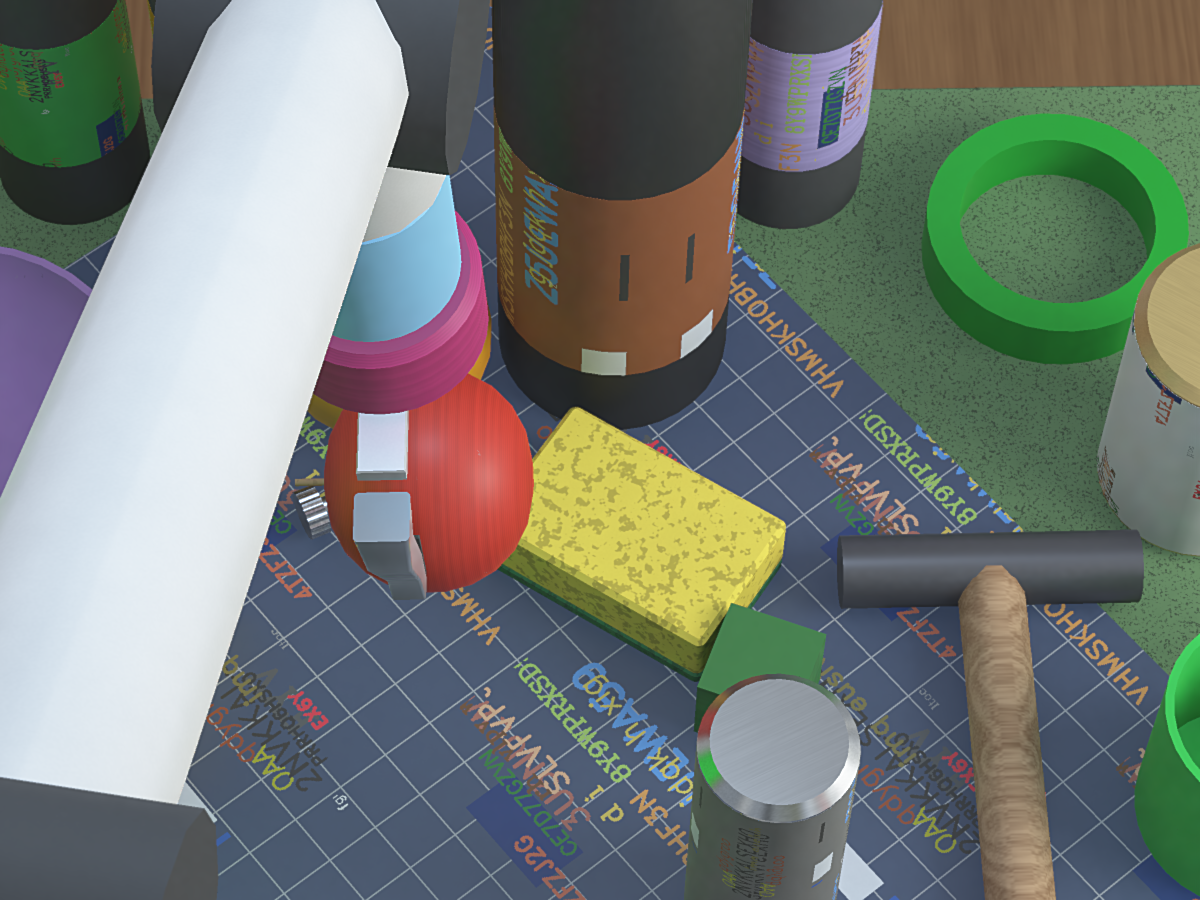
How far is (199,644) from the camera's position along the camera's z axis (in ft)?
2.389

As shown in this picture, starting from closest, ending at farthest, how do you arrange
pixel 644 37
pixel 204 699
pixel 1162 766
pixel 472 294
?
pixel 204 699
pixel 472 294
pixel 644 37
pixel 1162 766

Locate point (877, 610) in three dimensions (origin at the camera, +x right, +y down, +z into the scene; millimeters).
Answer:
(103, 59, 1358)

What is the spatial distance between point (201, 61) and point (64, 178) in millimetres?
498

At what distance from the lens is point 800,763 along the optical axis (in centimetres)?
117.8

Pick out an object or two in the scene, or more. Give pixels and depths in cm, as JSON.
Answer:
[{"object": "hammer", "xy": [997, 657], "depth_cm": 132.0}]

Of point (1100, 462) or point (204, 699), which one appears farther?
point (1100, 462)

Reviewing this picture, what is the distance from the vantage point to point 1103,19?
2504 mm

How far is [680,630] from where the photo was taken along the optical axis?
131.8 centimetres

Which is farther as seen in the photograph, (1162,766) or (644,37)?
(1162,766)

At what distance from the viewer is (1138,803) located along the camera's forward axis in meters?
1.312

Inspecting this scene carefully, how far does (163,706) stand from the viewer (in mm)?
705

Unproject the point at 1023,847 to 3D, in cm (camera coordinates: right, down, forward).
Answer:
(14.8, 13.9, 128.3)

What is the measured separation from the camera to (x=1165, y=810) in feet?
4.197

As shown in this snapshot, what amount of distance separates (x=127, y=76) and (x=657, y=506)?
262mm

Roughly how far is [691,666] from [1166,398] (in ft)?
0.645

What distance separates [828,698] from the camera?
46.86 inches

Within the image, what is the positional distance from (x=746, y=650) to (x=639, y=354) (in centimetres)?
12.1
